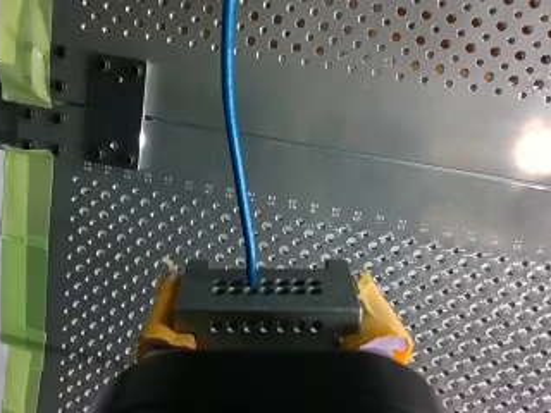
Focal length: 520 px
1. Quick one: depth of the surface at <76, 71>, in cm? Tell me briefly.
Measured from the camera, the surface at <76, 71> is 47.2 cm away.
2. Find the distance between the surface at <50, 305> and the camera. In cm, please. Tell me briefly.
The distance from the camera to the surface at <50, 305> is 53.0 cm.
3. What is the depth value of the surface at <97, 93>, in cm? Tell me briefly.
Looking through the camera, the surface at <97, 93> is about 47.1 cm away.
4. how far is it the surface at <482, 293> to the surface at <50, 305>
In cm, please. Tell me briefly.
The 3D distance between the surface at <482, 293> and the surface at <50, 305> comes to 42.5 cm.
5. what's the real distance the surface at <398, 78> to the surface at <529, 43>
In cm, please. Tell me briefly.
The Euclidean distance from the surface at <398, 78> to the surface at <529, 43> measures 10.3 cm.
